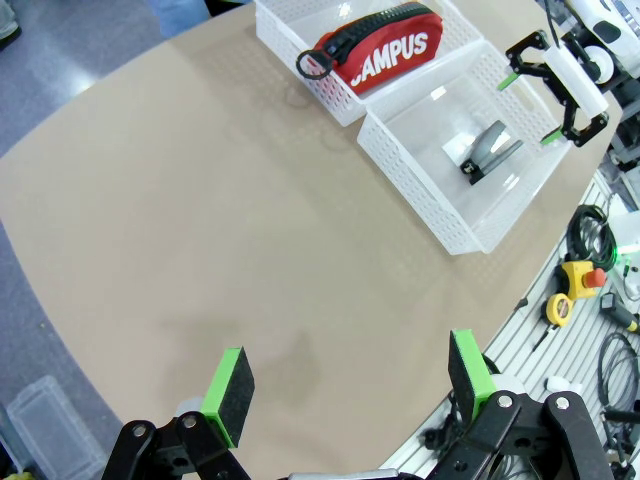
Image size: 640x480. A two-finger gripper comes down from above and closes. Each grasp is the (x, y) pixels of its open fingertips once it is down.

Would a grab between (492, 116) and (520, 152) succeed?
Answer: No

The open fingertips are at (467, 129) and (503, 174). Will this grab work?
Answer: Yes

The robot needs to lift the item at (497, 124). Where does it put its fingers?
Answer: [[470, 133], [499, 172]]

